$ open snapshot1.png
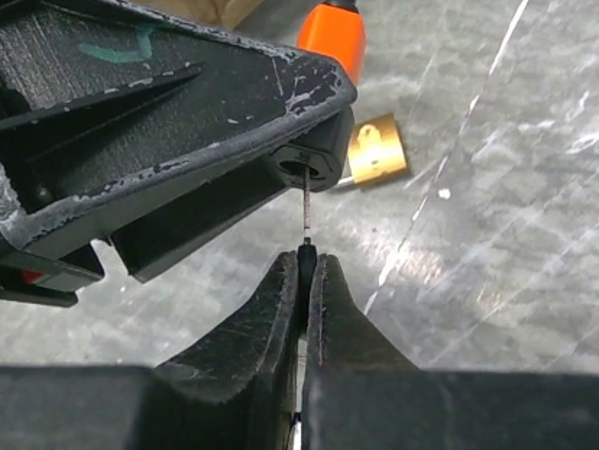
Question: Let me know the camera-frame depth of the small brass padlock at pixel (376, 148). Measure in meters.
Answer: 0.317 metres

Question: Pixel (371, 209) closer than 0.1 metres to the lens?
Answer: No

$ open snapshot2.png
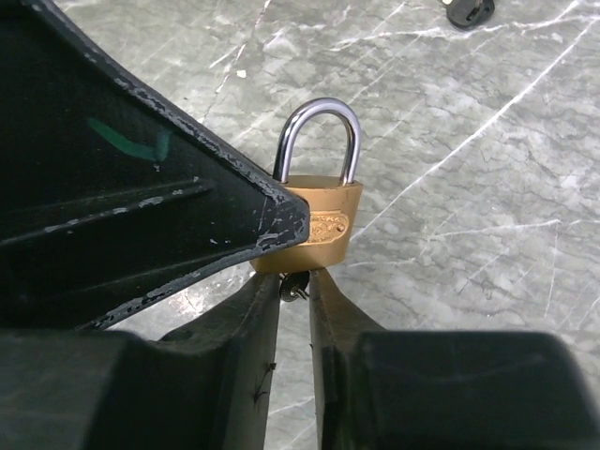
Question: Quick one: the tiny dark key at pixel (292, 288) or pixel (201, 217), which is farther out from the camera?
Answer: The tiny dark key at pixel (292, 288)

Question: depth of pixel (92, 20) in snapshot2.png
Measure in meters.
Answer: 0.264 metres

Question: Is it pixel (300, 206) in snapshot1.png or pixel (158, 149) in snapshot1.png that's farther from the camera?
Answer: Pixel (300, 206) in snapshot1.png

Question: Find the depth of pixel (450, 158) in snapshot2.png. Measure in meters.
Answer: 0.259 metres

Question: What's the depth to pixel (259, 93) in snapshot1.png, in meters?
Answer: 0.135 metres

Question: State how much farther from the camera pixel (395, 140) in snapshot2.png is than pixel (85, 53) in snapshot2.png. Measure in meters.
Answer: 0.195 metres

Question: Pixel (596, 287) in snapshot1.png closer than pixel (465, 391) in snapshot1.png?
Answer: No

